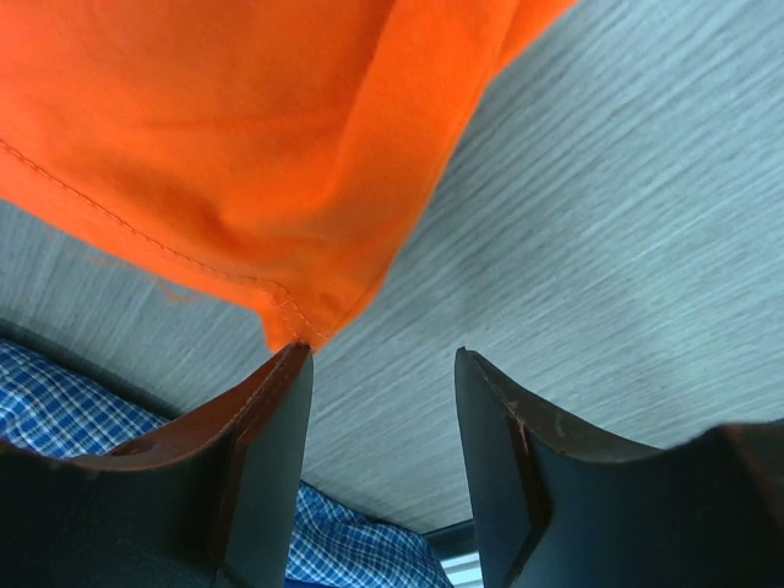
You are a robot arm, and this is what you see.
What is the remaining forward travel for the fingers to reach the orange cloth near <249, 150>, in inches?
0.9 inches
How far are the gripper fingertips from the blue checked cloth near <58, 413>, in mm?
125 millimetres
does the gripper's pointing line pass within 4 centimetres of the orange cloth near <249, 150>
No
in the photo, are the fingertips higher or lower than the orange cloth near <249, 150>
Lower
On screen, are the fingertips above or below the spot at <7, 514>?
Above
